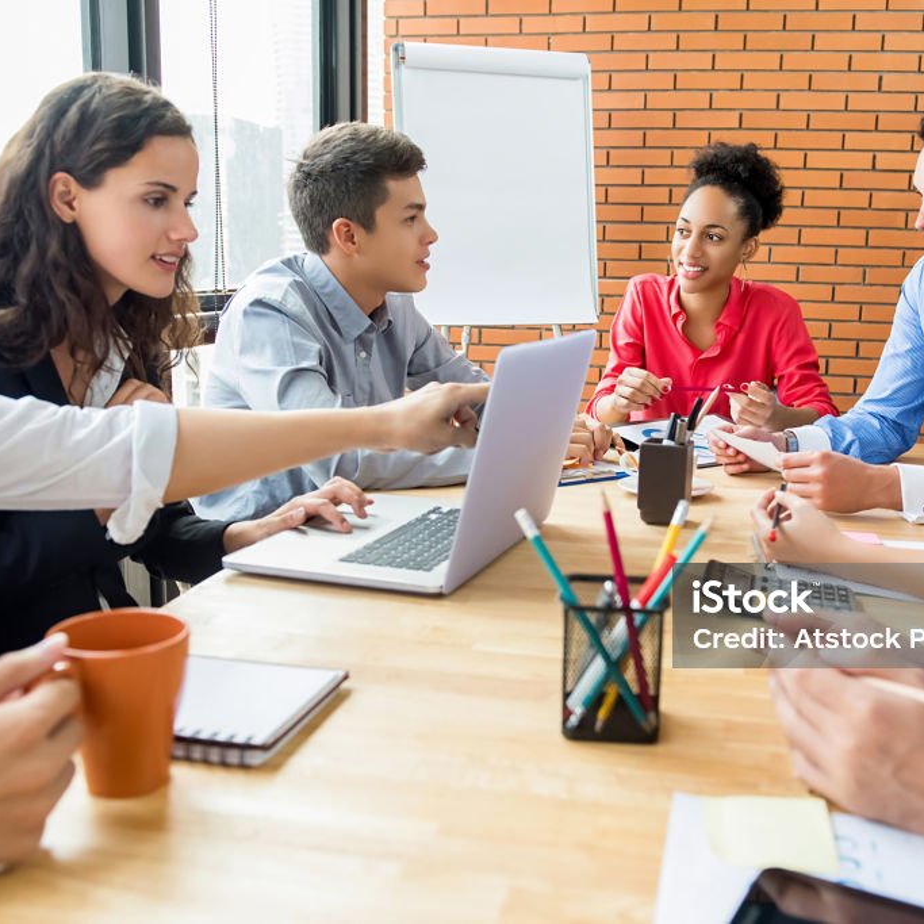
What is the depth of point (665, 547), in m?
0.863
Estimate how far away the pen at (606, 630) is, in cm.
81.3
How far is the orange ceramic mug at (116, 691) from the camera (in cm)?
69.5
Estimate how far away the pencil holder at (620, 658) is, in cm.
81.2
